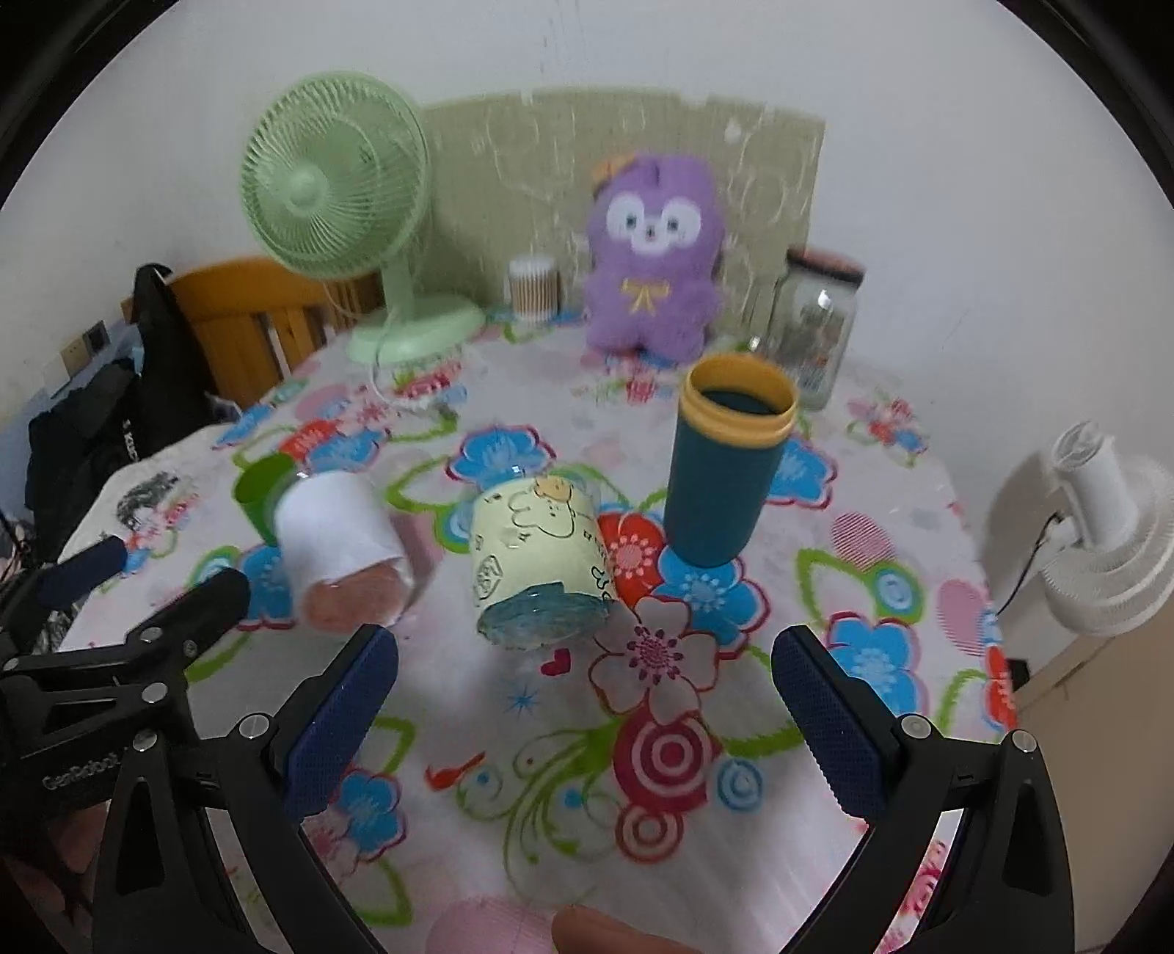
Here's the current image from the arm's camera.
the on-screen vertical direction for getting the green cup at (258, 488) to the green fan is up
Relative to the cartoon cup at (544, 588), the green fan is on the left in the image.
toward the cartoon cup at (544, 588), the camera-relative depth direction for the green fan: closer
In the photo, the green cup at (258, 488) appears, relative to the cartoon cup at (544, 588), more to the left.
